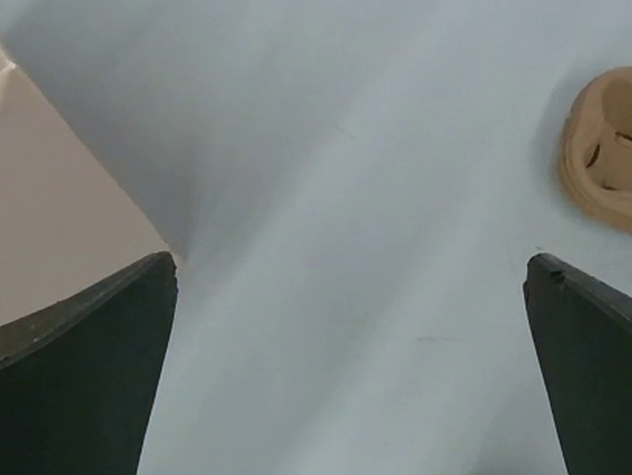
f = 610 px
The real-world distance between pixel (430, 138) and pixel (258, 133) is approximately 125 millimetres.
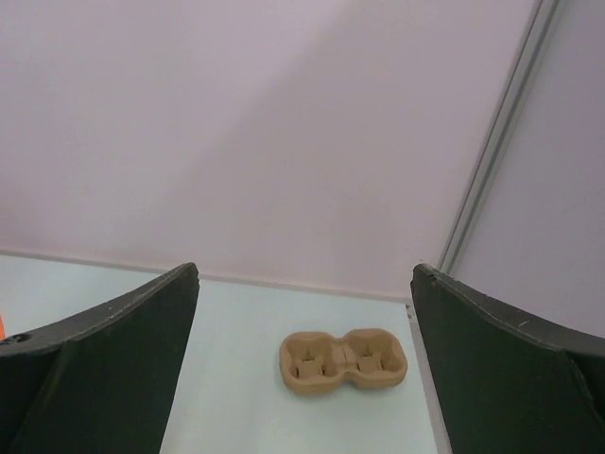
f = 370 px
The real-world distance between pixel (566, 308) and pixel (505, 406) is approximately 461 millimetres.
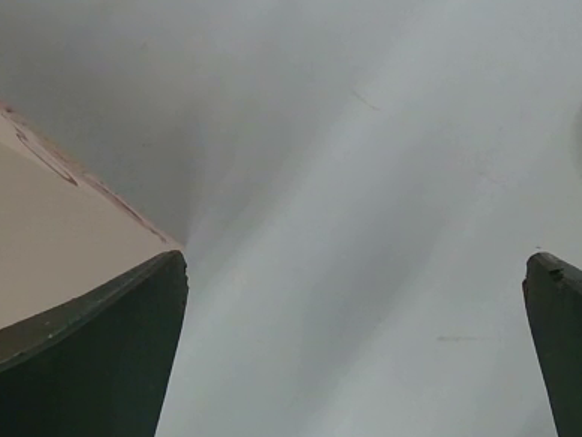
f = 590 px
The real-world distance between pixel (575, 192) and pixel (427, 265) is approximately 107 millimetres.
